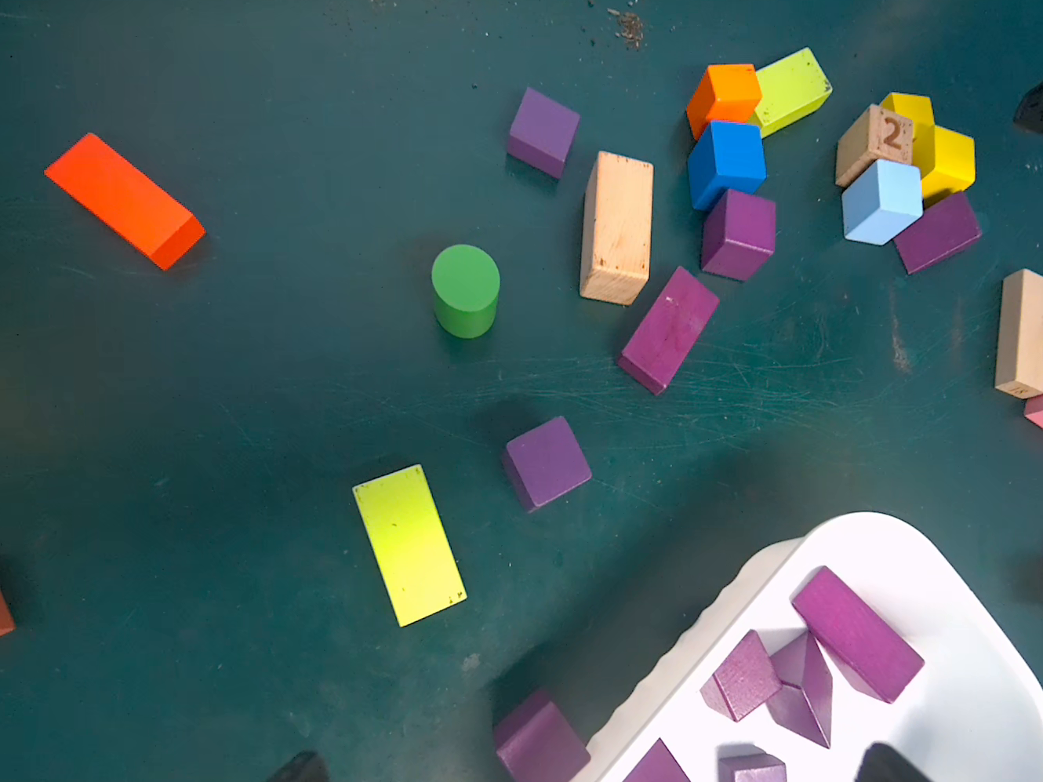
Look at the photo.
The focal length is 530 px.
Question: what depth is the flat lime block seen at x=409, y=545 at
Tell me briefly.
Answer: The range from the camera to the flat lime block seen at x=409, y=545 is 8.8in.

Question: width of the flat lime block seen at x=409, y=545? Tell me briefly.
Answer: In reality, the flat lime block seen at x=409, y=545 is 1.1in wide.

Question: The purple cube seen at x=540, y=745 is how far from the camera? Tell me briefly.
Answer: In this image, the depth of the purple cube seen at x=540, y=745 is roughly 8.5in.

